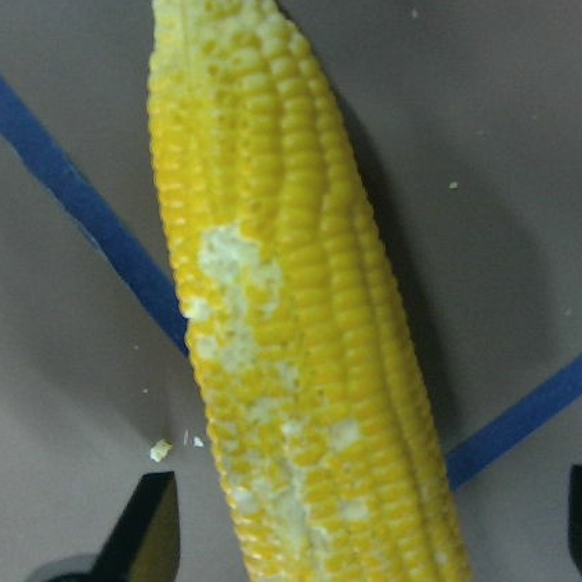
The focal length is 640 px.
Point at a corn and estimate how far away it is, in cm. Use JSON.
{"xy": [322, 436], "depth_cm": 13.0}
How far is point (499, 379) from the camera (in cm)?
17.9
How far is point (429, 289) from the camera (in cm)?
17.5
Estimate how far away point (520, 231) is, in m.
0.174
